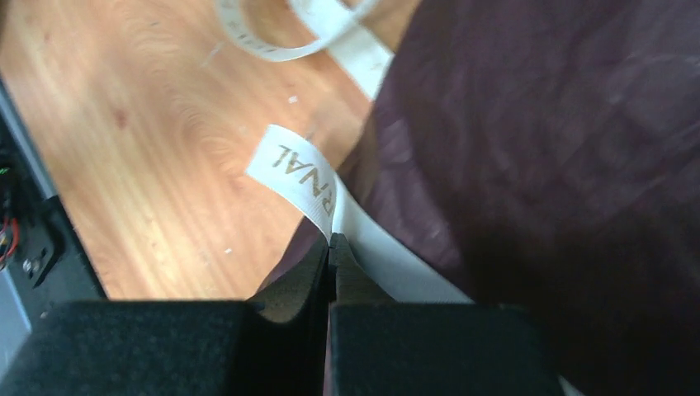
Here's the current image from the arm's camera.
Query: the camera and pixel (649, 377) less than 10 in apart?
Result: Yes
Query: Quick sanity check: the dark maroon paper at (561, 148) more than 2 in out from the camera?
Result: Yes
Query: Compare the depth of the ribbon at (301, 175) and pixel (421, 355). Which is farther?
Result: The ribbon at (301, 175)
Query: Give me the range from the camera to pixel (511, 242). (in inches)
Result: Approx. 5.7 in
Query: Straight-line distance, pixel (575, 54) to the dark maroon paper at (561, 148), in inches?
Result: Approx. 1.4 in
